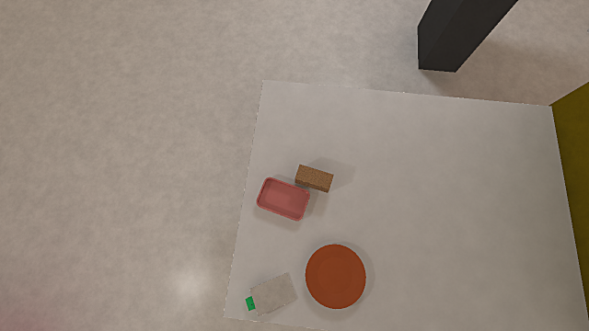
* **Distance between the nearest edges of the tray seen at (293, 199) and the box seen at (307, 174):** 0.7 inches
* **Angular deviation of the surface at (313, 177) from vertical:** 89 degrees
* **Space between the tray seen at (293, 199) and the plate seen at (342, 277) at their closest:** 5.1 inches
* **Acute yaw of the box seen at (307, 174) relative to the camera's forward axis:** 70 degrees
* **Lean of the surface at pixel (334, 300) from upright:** 65 degrees
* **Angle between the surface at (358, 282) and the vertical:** 65 degrees
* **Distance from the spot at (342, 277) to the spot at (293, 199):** 13.7 inches
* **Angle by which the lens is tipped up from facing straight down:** 17 degrees
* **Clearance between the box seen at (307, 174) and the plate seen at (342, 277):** 8.0 inches
